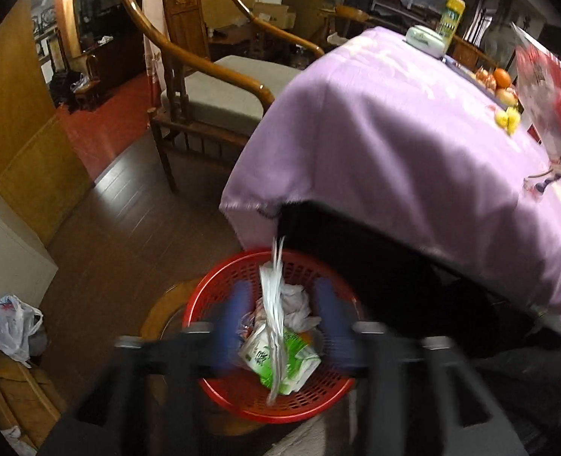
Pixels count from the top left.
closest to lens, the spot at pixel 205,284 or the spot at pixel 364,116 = The spot at pixel 364,116
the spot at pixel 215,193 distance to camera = 1.011 meters
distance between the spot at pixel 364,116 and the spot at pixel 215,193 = 0.949 meters
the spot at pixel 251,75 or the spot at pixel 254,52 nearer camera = The spot at pixel 251,75
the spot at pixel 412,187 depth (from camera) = 0.146 meters
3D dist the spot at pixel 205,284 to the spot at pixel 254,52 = 1.004 meters
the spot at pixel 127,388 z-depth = 0.044 meters
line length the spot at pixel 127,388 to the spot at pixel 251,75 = 0.859 meters
